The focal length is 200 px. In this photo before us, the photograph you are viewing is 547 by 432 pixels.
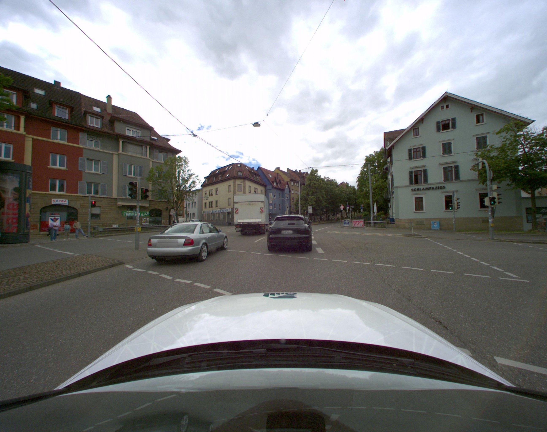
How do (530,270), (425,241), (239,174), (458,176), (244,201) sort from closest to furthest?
(530,270)
(425,241)
(244,201)
(458,176)
(239,174)

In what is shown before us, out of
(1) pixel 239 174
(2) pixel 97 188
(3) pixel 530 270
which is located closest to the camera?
(3) pixel 530 270

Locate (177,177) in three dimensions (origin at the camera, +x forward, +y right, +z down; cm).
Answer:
(2973, -1456, -542)

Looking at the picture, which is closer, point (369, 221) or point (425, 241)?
point (425, 241)

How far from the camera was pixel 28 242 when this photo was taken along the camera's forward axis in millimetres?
12765

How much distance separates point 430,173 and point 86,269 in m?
32.8

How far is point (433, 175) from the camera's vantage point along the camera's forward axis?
85.0 ft

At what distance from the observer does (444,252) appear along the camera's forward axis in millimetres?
8478

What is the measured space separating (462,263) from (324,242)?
6199 mm

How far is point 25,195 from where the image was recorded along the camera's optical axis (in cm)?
1257

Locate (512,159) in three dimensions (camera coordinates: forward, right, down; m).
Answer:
(18.74, 21.55, -4.97)

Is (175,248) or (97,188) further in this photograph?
(97,188)

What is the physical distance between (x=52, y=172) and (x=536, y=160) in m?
52.3

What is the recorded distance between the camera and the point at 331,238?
14.0 meters

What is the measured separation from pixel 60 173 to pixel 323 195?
43324 mm

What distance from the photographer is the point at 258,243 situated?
12168 mm

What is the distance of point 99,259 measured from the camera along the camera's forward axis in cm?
693

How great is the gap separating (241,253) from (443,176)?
1121 inches

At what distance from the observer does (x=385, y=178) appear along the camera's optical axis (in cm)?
5117

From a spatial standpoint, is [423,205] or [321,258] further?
[423,205]

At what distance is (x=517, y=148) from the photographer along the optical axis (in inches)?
748

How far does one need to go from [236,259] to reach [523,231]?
88.4ft

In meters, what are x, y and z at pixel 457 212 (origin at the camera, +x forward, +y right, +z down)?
(24.55, 21.62, -0.29)
